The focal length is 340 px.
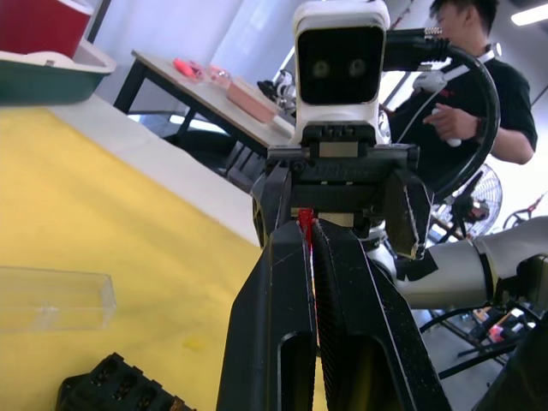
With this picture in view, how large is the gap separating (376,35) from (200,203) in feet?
1.488

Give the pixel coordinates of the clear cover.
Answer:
[52,297]

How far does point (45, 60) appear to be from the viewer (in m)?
0.454

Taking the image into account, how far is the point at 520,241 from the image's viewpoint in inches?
12.31

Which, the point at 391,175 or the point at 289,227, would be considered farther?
the point at 391,175

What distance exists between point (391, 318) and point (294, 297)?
0.018 metres

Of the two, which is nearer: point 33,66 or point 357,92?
point 357,92

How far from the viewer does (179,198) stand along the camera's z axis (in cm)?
51.9

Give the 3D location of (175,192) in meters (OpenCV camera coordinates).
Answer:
(-0.158, -0.019, 0.546)

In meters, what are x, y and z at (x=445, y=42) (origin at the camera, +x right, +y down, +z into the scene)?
(0.085, -0.080, 0.166)

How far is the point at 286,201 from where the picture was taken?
156mm

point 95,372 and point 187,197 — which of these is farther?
point 187,197

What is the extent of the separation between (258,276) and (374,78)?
127mm

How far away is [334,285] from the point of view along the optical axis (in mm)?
66

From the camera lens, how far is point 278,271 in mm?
67

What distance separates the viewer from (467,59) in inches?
6.81

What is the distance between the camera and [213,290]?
0.373 meters

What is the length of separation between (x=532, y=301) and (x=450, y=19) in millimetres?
1089
